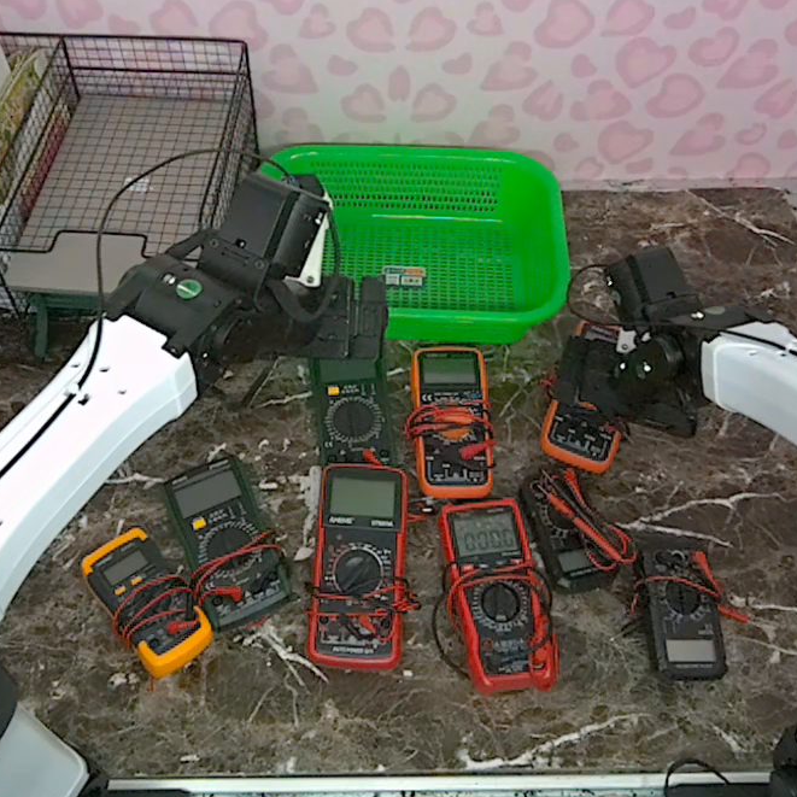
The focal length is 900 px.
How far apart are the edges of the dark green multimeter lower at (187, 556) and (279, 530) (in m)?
0.09
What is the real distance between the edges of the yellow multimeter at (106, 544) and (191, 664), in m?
0.15
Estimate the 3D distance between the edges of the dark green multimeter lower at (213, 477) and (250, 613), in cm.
14.5
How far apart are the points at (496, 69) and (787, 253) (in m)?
0.45
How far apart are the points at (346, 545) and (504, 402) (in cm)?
26.3
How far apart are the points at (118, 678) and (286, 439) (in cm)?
28.6
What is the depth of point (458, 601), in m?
0.83
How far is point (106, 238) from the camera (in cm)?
91.3
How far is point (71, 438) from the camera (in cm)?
48.5
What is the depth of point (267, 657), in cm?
84.9
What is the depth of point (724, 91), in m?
1.15
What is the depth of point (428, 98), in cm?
115.9
